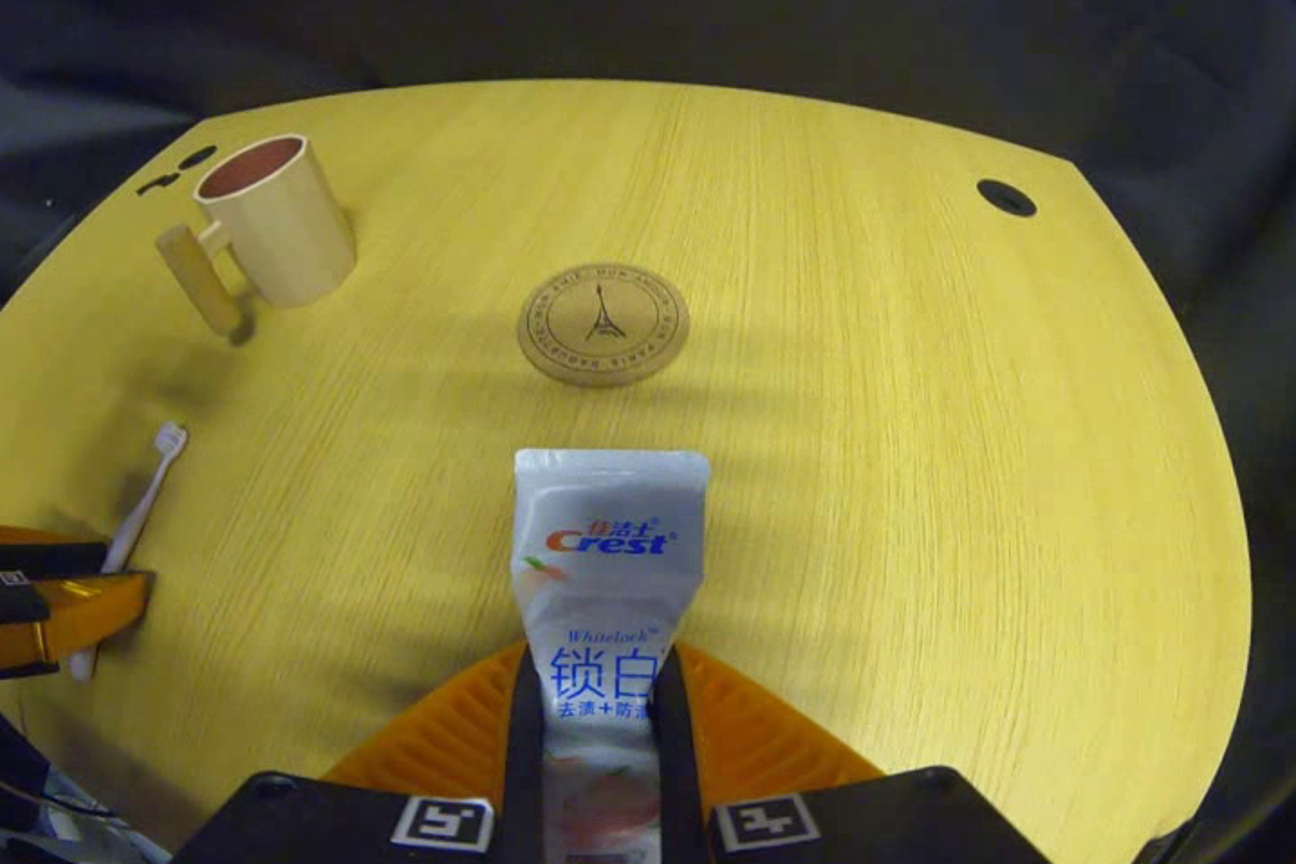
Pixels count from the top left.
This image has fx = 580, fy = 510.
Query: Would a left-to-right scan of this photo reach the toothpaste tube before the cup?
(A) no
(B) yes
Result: A
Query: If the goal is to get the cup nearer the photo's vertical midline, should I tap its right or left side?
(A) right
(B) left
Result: B
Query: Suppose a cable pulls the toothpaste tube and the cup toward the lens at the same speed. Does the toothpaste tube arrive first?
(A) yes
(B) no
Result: A
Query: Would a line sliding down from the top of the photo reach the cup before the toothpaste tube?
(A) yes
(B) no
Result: A
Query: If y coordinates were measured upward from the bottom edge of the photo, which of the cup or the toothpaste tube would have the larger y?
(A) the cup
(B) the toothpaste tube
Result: A
